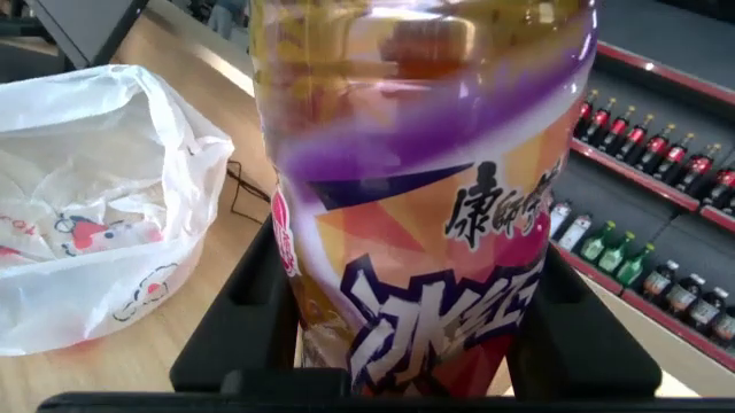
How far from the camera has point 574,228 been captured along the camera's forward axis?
5.083 ft

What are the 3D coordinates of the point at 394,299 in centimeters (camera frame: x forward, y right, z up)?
(7.1, 0.6, -1.8)

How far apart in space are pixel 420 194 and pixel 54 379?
287mm

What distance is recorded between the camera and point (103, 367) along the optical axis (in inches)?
9.80

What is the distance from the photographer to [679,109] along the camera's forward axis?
4.788ft

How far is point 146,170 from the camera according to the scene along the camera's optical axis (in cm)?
41.5

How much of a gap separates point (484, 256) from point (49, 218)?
1.290 ft

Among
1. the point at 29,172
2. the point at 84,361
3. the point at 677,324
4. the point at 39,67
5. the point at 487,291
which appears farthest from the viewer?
the point at 677,324

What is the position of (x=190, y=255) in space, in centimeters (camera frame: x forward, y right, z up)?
(33.1, -15.4, -4.4)

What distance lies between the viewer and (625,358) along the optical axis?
68 millimetres

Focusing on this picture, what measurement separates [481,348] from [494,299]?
14 mm

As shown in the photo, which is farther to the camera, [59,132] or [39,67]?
[39,67]

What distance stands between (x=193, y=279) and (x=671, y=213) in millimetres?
1764

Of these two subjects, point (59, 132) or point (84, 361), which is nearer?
point (84, 361)

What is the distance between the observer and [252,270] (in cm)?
8.9

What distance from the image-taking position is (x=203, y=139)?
36.2cm

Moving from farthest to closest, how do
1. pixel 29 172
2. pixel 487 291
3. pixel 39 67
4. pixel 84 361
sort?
pixel 39 67
pixel 29 172
pixel 84 361
pixel 487 291

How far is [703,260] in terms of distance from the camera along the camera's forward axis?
1412 mm

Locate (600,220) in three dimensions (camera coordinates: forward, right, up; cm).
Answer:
(161.4, 102.9, -6.7)

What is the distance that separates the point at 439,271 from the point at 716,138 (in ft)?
6.201

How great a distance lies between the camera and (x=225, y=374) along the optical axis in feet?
0.212

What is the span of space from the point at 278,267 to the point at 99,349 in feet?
0.824

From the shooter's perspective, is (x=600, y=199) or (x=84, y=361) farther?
(x=600, y=199)
